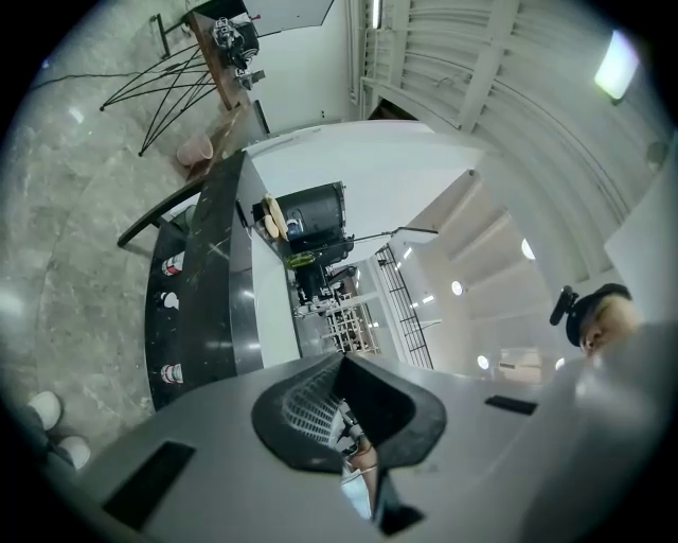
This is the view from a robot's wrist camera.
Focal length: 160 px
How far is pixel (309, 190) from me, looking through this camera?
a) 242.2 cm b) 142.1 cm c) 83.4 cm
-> b)
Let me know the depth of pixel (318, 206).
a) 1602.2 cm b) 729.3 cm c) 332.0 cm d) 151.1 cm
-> d)
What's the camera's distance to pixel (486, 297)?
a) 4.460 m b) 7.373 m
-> a)
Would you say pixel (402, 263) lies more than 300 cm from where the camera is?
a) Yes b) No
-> a)
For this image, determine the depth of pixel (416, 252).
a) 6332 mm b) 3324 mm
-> a)
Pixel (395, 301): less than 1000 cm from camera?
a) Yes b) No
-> a)
